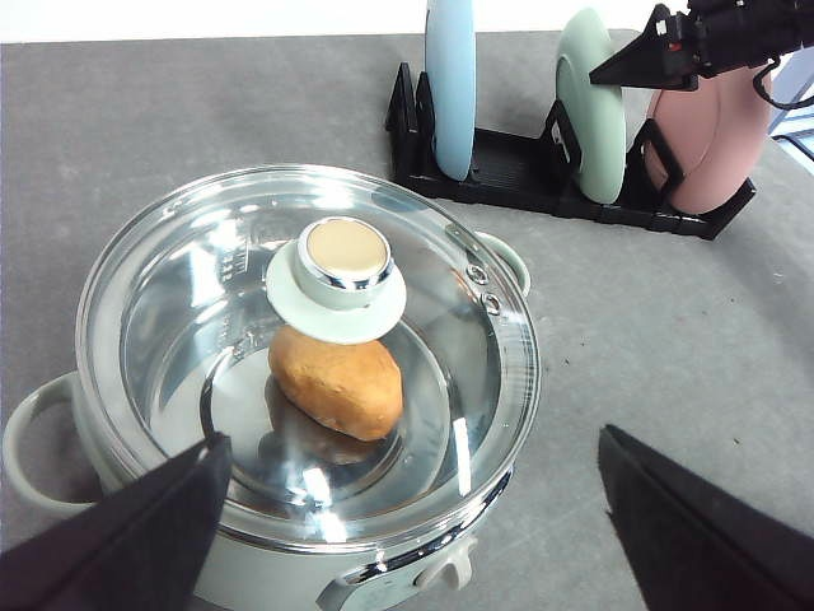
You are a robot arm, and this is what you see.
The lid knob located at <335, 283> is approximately 6 cm in width.
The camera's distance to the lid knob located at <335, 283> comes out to 27 cm.
